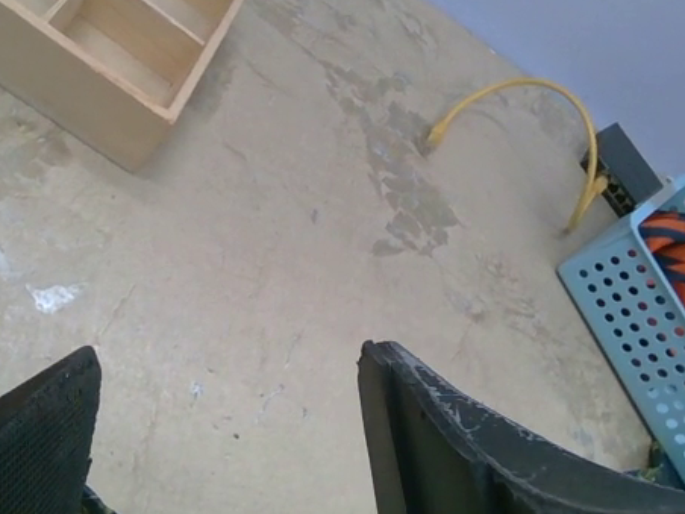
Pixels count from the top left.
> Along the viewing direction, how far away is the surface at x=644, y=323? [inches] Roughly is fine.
23 inches
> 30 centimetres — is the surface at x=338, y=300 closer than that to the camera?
no
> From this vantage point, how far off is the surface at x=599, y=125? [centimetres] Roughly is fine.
84 centimetres
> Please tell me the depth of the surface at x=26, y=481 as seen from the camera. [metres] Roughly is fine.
0.10 metres
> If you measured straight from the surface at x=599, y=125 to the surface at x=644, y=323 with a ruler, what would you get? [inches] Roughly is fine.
14 inches
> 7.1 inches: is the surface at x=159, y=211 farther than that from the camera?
yes
